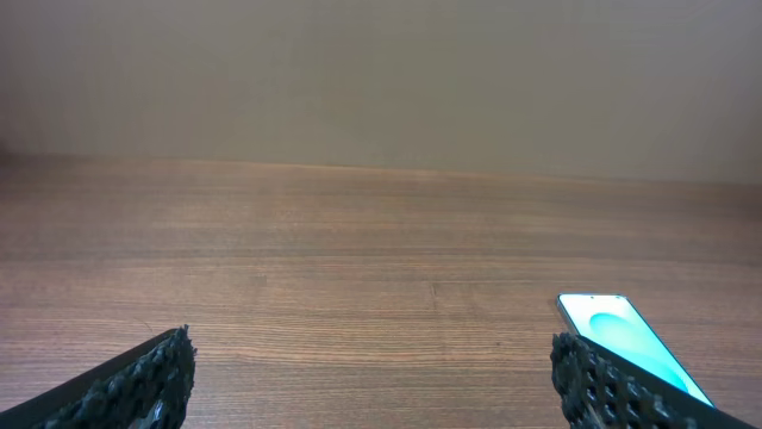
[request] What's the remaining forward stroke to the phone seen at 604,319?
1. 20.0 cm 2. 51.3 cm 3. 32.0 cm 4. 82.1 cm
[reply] 1
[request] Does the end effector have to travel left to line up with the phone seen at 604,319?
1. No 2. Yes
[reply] 1
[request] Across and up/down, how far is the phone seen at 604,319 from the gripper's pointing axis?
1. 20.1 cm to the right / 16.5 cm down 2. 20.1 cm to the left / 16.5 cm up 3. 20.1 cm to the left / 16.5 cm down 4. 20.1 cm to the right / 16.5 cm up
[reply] 1
